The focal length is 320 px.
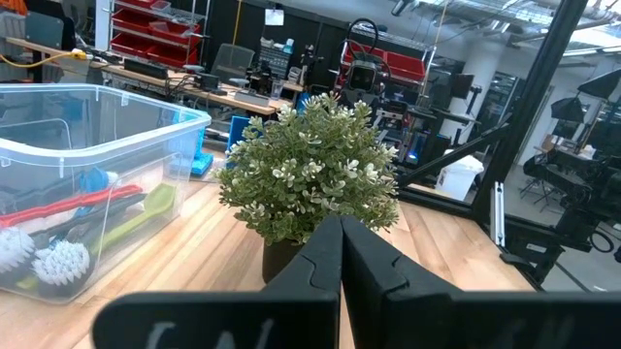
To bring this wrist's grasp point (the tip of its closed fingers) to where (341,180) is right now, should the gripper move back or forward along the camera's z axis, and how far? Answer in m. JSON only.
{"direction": "forward", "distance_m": 0.158}

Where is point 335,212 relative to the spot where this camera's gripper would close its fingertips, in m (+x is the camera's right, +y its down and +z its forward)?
(0.009, 0.012, 0.165)

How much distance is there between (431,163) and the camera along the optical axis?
0.736 metres

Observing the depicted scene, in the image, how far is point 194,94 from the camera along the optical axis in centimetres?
193.0

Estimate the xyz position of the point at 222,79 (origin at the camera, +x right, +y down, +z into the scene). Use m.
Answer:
(-1.044, -1.129, 3.625)

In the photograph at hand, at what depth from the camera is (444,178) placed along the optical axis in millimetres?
3402

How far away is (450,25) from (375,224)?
508.4 cm

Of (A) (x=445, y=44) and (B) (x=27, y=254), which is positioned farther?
(A) (x=445, y=44)

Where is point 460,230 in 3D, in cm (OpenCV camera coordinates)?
(32.0, 11.5, 67.8)

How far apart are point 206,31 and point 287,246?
514.3 cm

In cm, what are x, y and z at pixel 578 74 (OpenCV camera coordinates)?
(390.3, -151.9, 456.3)

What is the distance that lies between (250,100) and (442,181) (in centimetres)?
236.2

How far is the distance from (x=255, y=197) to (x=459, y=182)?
3.483 m

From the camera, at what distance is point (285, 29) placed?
15.060 ft

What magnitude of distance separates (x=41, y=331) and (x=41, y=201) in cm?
10.8

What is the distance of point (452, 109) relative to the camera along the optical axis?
3.879 meters

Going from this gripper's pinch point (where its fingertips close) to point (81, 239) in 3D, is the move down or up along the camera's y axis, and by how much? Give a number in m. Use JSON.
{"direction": "down", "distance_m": 0.035}

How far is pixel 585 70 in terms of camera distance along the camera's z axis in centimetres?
451.6

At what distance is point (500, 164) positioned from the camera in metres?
0.717

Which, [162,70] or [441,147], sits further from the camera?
[441,147]

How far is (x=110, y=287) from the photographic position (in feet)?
0.998

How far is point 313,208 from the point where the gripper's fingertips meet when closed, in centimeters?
16.4

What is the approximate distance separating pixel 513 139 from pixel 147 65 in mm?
2129

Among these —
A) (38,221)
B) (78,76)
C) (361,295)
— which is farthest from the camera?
(78,76)

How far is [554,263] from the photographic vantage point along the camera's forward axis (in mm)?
759

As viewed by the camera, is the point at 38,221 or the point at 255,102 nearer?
the point at 38,221

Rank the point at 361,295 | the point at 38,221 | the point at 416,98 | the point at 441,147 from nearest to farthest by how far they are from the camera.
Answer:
the point at 361,295
the point at 38,221
the point at 441,147
the point at 416,98
